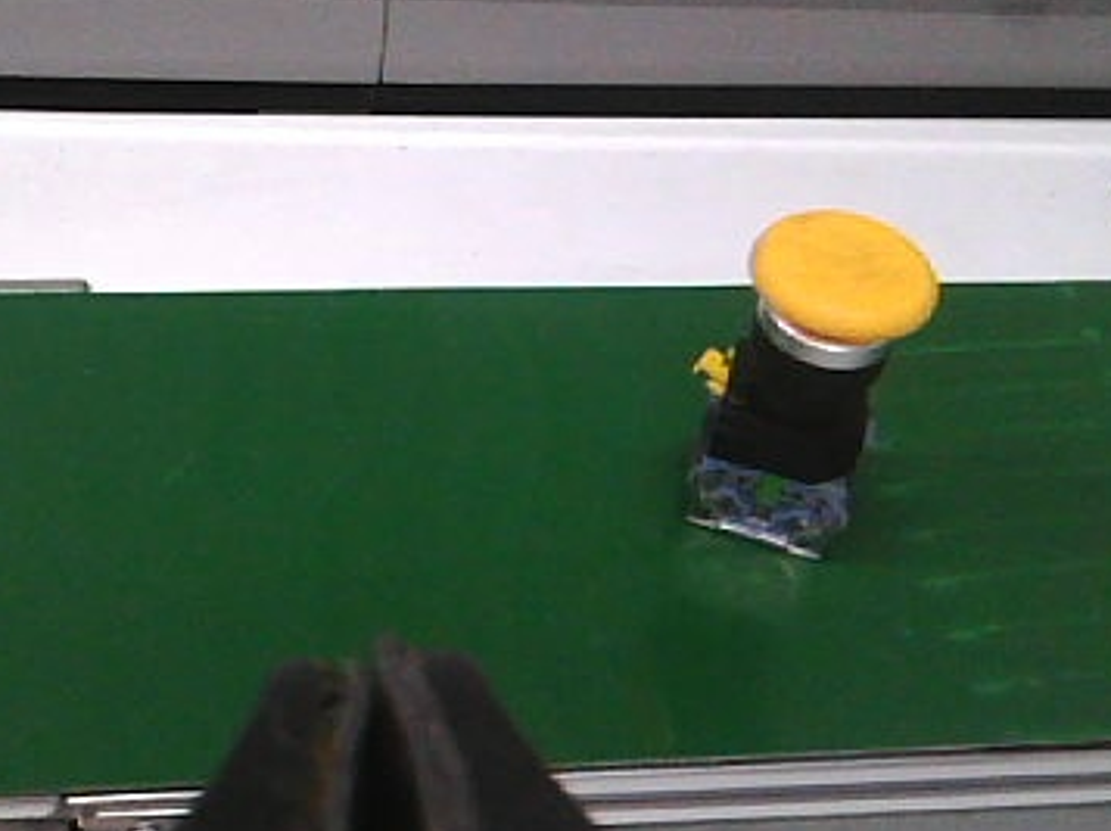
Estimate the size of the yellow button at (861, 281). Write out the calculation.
True size ≈ 3.7 cm
Edges: (755, 255), (936, 300)
Size in pixels = √((936 − 755)² + (300 − 255)²) = 187 px
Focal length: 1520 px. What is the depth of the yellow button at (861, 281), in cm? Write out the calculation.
Distance from the camera = focal length × true size / size in pixels = 1520 × 3.7 / 187 = 30.1 cm
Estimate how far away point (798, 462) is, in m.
0.344
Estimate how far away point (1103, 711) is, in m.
0.333
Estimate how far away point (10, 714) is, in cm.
31.4
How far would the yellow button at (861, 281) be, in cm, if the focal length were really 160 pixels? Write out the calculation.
Distance from the camera = focal length × true size / size in pixels = 160 × 3.7 / 187 = 3.2 cm
